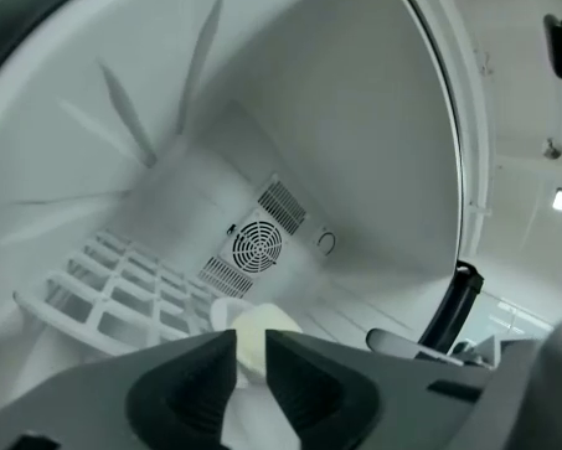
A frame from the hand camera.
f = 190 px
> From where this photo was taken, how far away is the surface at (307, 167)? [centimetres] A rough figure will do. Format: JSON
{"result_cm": 27}
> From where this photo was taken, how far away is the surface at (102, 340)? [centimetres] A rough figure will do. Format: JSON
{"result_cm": 5}
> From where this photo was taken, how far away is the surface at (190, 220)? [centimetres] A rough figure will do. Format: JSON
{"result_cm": 22}
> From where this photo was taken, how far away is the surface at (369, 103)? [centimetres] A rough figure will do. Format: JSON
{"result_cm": 14}
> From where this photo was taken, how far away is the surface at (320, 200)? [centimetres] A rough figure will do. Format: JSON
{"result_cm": 32}
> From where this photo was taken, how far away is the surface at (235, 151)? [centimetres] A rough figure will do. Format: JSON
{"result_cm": 23}
